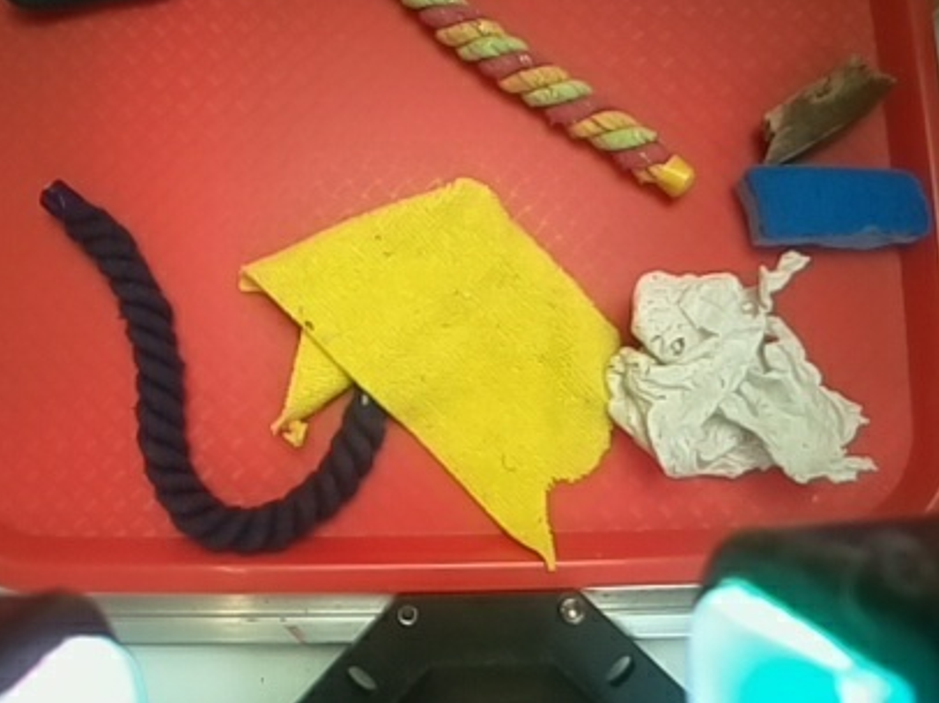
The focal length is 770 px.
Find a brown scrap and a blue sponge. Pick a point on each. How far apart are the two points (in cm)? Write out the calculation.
Brown scrap: pixel (829, 100), depth ~ 28.0 cm
Blue sponge: pixel (833, 206), depth ~ 28.5 cm
Gap in the image plane ~ 4.0 cm
Depth gap = 28.5 - 28.0 = 0.5 cm
Total distance = sqrt(gap in the image plane**2 + depth gap**2) = sqrt(4.0**2 + 0.5**2) = 4.0 cm
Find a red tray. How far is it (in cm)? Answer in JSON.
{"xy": [419, 563], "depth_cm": 27.9}
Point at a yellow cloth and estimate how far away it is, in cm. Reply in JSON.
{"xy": [452, 338], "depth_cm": 28.8}
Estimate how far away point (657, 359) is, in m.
0.278
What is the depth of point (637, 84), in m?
0.300
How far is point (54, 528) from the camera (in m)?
0.287
